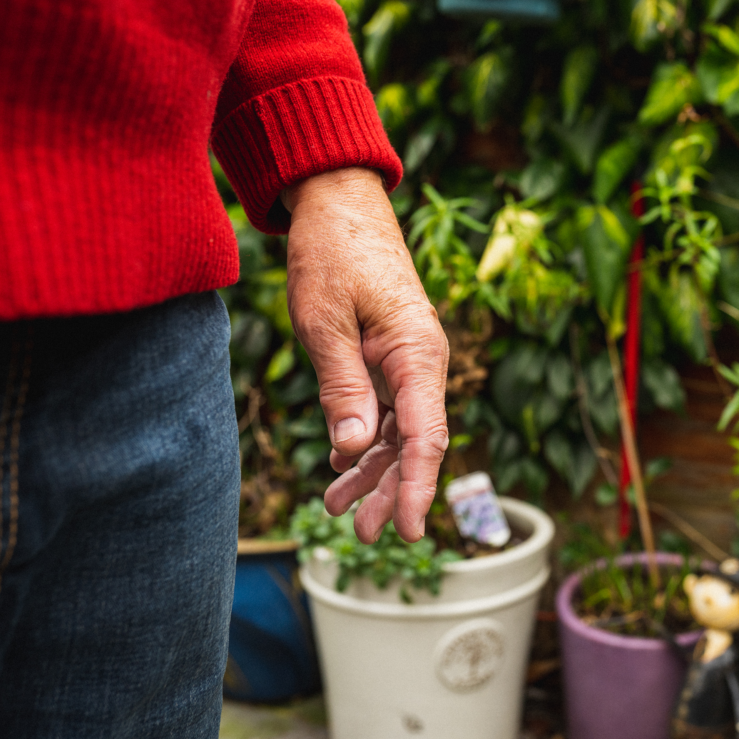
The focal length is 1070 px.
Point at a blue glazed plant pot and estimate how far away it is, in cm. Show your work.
Position in the image: (269, 628)
Edges: (266, 542), (272, 702)
Apparent size = √((272 − 266)² + (702 − 542)²) = 160 px
Real size ≈ 19.0 cm
Depth = focal length × real size / apparent size = 1070 × 19.0 / 160 = 127.1 cm
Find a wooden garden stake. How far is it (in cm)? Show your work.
Position in the image: (632, 462)
Edges: (606, 333), (657, 588)
Apparent size = √((657 − 606)² + (588 − 333)²) = 260 px
Real size ≈ 28.0 cm
Depth = focal length × real size / apparent size = 1070 × 28.0 / 260 = 115.2 cm
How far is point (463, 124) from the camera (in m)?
1.339
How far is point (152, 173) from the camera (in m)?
0.507
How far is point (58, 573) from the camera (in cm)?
50.3
